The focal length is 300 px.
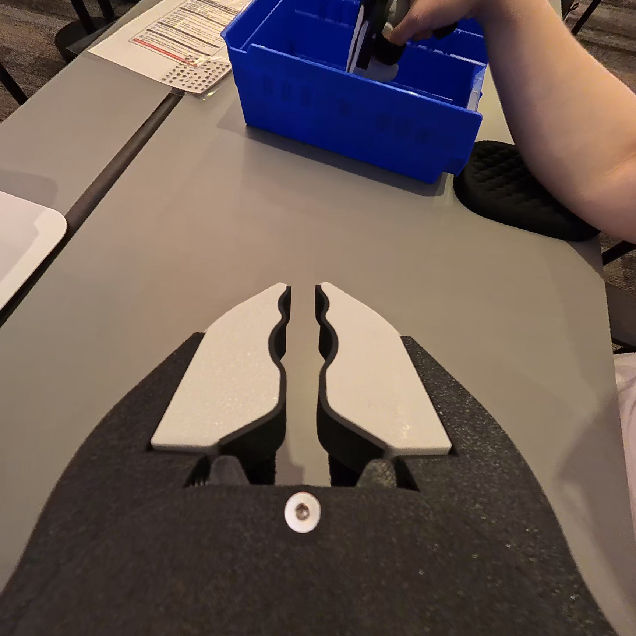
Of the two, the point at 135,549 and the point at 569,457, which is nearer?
the point at 135,549

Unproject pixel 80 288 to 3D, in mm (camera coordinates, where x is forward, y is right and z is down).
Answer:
(283, -237, -30)

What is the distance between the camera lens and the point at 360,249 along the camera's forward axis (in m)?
0.337

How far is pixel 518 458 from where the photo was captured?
0.066 m

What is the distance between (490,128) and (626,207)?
21.6cm

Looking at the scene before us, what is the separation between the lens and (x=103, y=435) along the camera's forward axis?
6.4 centimetres

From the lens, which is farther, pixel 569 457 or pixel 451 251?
pixel 451 251

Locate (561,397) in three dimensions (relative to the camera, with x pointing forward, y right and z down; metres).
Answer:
(0.301, 0.233, 0.075)

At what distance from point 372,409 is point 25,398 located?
0.316 meters

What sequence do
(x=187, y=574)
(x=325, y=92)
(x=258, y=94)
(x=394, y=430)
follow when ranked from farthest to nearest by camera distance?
(x=258, y=94)
(x=325, y=92)
(x=394, y=430)
(x=187, y=574)

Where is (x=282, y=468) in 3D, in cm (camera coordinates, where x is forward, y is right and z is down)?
(25.0, -3.1, 12.4)

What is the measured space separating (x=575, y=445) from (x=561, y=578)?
0.314 meters

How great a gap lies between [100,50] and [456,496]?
66.5 cm

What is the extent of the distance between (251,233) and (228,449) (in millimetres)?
297

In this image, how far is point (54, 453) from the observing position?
23.4 cm

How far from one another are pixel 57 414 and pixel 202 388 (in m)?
0.261

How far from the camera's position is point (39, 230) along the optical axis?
0.972 feet

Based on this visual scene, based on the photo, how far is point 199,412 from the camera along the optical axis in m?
0.070

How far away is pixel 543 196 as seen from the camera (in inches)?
14.59

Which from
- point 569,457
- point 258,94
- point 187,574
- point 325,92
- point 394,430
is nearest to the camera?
point 187,574

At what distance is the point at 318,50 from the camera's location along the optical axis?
1.449ft

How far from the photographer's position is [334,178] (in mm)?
370

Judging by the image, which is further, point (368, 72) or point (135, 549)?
point (368, 72)
